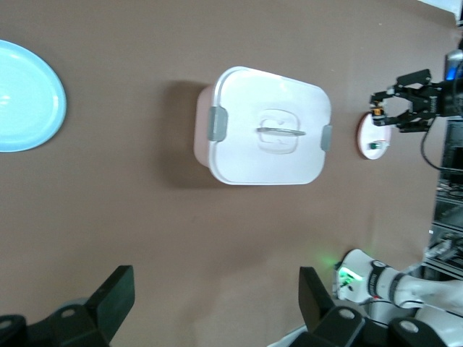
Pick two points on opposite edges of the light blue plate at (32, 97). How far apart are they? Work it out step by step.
Actual size ≈ 16.4 cm
Edge pixels: (32, 53), (32, 147)
Apparent size = 147 − 53 = 94 px
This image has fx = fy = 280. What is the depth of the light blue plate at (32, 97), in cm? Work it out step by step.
Depth = focal length × actual size / apparent size = 280 × 16.4 / 94 = 48.9 cm
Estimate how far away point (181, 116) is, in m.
0.657
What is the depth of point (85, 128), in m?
0.558
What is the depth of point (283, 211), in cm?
88.0
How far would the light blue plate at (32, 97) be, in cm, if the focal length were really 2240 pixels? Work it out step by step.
Depth = focal length × actual size / apparent size = 2240 × 16.4 / 94 = 390.8 cm
